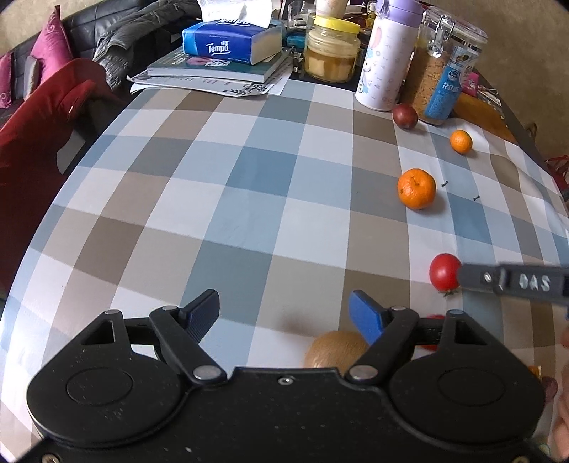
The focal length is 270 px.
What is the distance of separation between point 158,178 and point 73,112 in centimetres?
24.2

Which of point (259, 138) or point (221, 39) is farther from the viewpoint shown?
point (221, 39)

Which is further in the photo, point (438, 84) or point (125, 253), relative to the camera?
point (438, 84)

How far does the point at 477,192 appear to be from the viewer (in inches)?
11.53

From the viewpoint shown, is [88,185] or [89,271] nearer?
[89,271]

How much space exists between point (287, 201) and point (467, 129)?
359 millimetres

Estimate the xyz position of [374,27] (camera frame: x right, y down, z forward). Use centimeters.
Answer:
(11.9, -27.9, 26.8)

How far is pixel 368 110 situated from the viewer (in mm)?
360

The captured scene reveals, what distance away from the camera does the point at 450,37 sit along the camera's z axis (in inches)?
9.08

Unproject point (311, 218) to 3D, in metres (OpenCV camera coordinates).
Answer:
(0.023, -0.013, 0.247)

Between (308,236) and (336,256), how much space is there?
0.031 m

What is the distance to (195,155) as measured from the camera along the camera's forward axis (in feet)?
0.923

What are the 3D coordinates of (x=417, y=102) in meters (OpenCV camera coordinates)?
(0.204, -0.203, 0.343)

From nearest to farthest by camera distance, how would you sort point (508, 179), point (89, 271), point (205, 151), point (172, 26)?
point (89, 271) < point (205, 151) < point (508, 179) < point (172, 26)

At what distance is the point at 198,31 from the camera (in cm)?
35.0

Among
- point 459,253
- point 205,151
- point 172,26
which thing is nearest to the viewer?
point 459,253

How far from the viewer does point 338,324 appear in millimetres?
197

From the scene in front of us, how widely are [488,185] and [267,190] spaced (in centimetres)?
32.2

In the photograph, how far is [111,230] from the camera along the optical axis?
0.731ft

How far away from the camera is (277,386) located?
0.056 m

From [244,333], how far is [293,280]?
0.193 ft

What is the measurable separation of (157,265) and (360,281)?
17.5 cm

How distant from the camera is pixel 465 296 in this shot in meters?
0.215
